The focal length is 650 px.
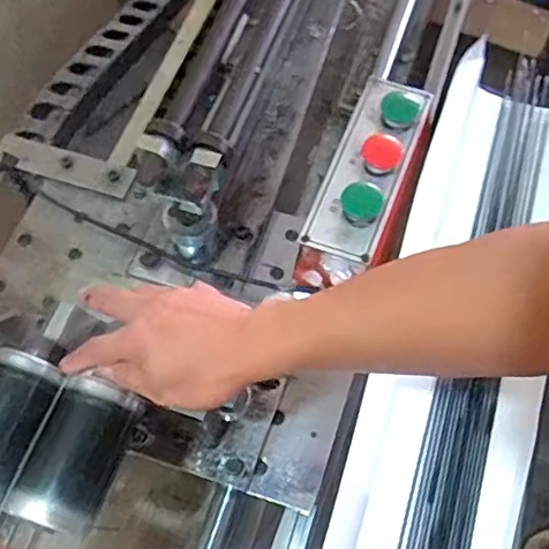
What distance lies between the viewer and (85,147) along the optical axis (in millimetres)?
1768

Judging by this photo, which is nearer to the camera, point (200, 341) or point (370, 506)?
point (200, 341)

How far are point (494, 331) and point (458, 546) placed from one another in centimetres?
35.8

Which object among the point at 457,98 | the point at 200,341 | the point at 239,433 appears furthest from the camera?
the point at 457,98

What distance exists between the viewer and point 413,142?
66.6cm

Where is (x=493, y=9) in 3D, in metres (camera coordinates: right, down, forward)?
(0.472, -0.560, 1.424)

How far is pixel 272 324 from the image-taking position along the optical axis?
0.41 m

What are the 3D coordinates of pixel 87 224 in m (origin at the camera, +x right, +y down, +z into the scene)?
(-0.204, -0.052, 0.735)

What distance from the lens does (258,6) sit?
0.98 m

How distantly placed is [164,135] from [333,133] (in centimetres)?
36.8

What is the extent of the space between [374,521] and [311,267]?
27.0 cm

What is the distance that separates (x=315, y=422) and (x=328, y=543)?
0.462ft

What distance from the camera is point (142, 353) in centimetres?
43.6

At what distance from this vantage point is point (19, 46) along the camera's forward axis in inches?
69.10

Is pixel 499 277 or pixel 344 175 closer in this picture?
pixel 499 277

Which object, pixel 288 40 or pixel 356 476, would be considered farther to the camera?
pixel 288 40

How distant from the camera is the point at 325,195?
637 millimetres

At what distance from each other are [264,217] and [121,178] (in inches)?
6.72

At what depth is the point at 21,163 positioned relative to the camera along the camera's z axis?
785 millimetres

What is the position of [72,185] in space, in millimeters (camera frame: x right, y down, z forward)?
(-228, -98, 764)

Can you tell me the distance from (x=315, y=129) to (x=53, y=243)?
1.313 feet

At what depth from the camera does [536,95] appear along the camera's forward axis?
83.9cm

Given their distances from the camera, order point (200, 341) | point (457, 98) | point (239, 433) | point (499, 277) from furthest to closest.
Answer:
point (457, 98) > point (239, 433) > point (200, 341) > point (499, 277)
